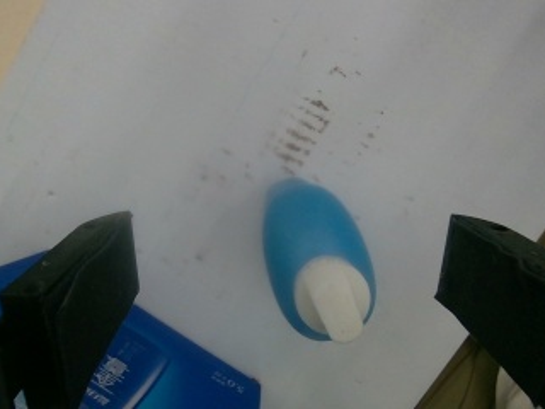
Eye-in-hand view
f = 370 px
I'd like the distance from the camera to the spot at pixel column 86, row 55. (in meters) It's roughly 0.331 m from the lens.
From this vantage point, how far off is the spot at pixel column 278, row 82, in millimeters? Close to 338 mm.
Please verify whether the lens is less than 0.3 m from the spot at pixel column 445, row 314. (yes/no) no
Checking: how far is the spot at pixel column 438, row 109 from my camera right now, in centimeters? Depth: 34.4 cm.
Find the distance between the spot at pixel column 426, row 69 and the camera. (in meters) Looks like 0.340 m.
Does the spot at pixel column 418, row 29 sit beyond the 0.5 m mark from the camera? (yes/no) no
